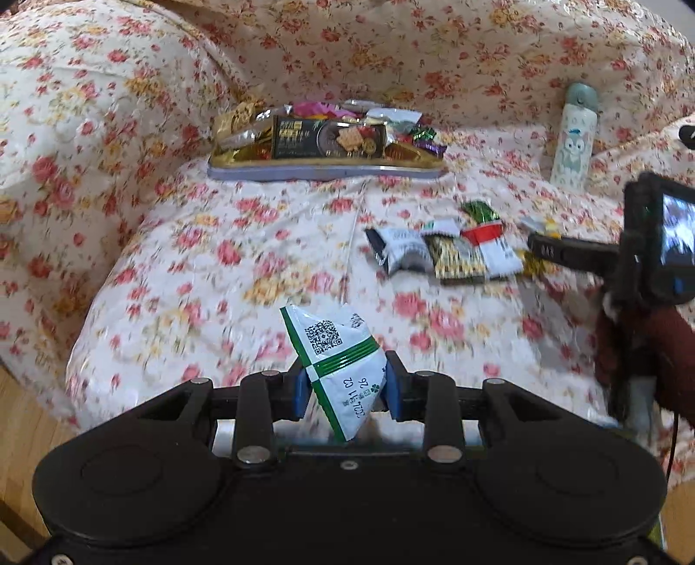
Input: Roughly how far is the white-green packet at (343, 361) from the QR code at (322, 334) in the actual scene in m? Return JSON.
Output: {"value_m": 0.015}
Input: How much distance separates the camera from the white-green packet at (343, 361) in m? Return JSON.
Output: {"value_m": 0.128}
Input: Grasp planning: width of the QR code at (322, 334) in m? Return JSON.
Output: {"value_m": 0.012}
